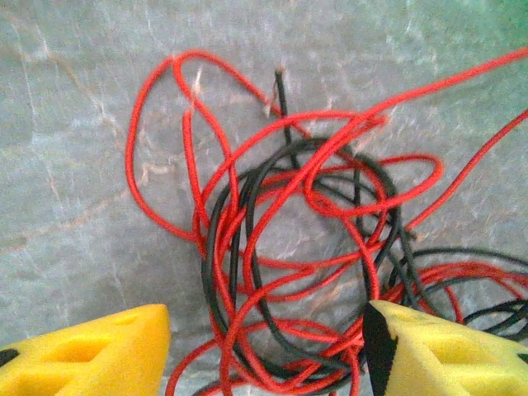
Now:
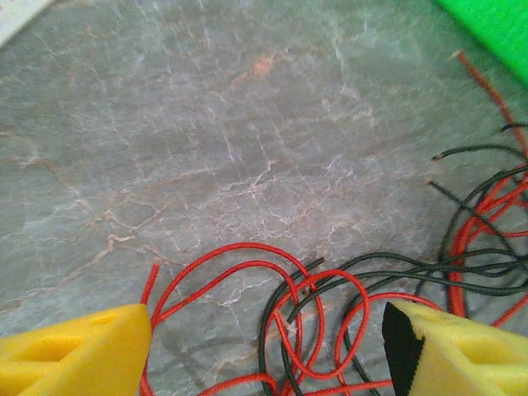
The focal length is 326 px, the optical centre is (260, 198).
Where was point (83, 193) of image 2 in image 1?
[110, 107]
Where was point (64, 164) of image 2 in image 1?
[85, 66]
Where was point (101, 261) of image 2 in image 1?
[132, 196]
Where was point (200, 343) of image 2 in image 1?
hidden
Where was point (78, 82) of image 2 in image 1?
out of view
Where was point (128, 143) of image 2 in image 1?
[168, 51]
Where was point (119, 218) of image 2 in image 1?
[156, 144]
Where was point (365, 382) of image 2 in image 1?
hidden
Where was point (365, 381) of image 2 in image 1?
hidden
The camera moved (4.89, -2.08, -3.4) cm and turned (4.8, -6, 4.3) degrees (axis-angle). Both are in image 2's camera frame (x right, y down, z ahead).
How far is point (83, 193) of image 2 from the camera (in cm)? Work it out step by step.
Match in image 1: (110, 107)
Lens distortion: small
With the camera's turn undone = (110, 107) rotated by (-4.8, 6, -4.3) degrees = (147, 148)
Disparity in x = 147 - 83 = 64 px
Pixels from centre = 147 - 260 = -113 px
Depth = (focal length * move right - pixels from centre * move ahead) / disparity = (326 * 4.89 - (-113) * (-3.4)) / 64 = (1594.14 - 384.2) / 64 = 1209.94 / 64 = 18.9 cm
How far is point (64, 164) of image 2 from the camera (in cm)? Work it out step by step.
Match in image 1: (85, 66)
Lens distortion: small
With the camera's turn undone = (85, 66) rotated by (-4.8, 6, -4.3) degrees = (123, 113)
Disparity in x = 123 - 64 = 59 px
Pixels from centre = 123 - 260 = -137 px
Depth = (focal length * move right - pixels from centre * move ahead) / disparity = (326 * 4.89 - (-137) * (-3.4)) / 59 = (1594.14 - 465.8) / 59 = 1128.34 / 59 = 19.1 cm
